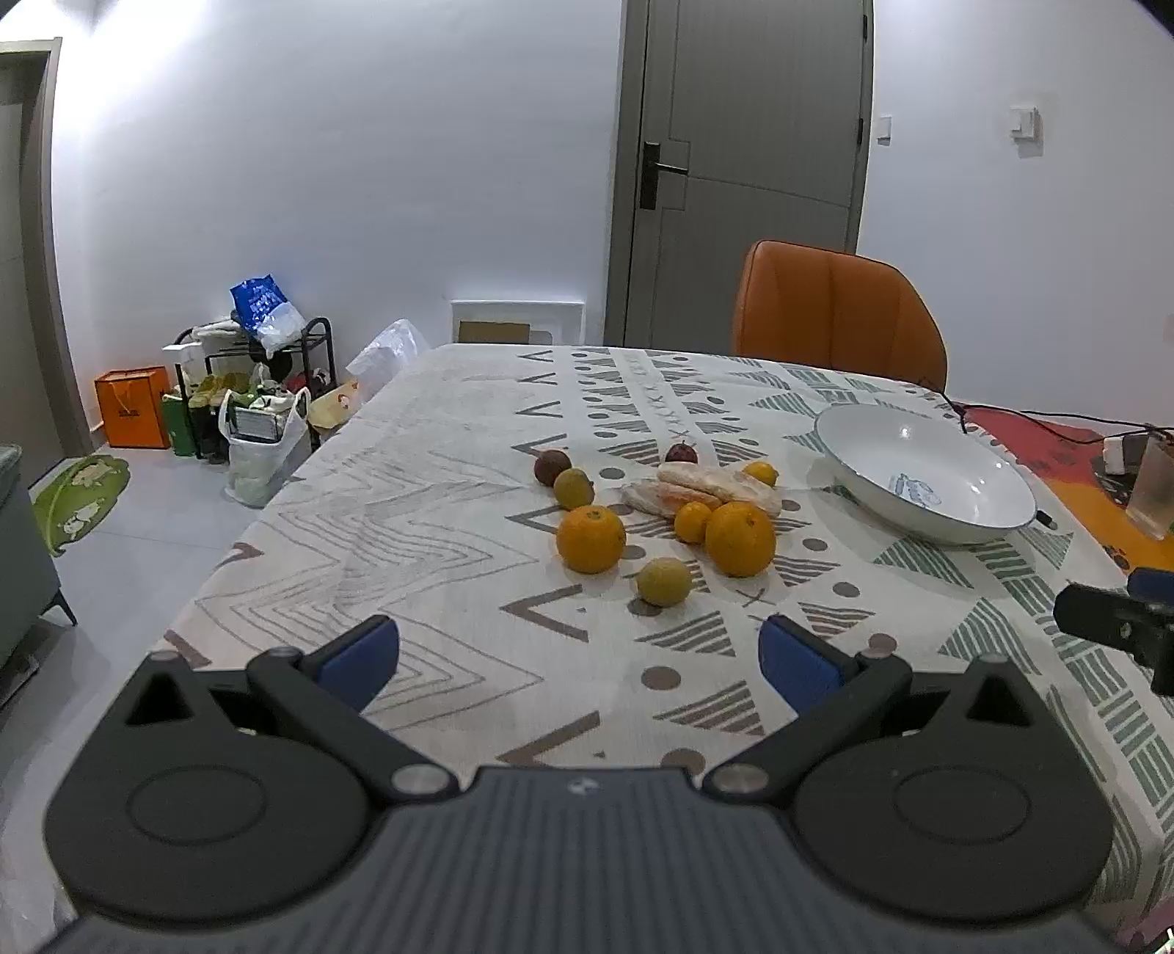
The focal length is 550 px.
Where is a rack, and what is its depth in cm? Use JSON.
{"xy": [246, 349], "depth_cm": 173.9}
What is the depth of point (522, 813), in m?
0.053
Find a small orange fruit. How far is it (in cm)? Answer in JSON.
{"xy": [588, 538], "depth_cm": 29.8}
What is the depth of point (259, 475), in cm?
159.1
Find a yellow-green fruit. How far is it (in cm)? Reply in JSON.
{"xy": [662, 584], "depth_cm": 28.2}
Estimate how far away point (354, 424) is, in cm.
46.2
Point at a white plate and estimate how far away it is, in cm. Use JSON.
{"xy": [915, 472], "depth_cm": 43.7}
